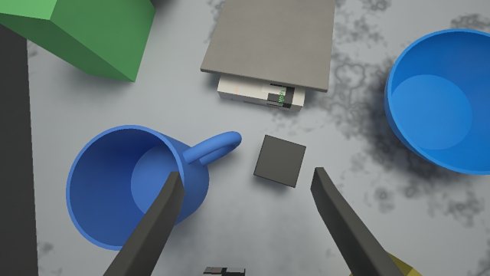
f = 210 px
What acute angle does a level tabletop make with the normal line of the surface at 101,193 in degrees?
Approximately 1°
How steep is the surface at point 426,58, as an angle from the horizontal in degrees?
Approximately 57°
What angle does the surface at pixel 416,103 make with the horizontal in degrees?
Approximately 0°
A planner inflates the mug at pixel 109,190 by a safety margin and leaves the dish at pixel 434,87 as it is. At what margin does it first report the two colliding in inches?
Approximately 4.6 inches
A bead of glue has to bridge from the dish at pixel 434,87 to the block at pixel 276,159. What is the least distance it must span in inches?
Approximately 2.7 inches
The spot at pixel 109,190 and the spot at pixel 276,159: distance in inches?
Approximately 5.4 inches
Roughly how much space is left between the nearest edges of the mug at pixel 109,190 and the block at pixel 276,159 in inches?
Approximately 0.7 inches
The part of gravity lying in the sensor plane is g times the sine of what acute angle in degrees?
Approximately 10°
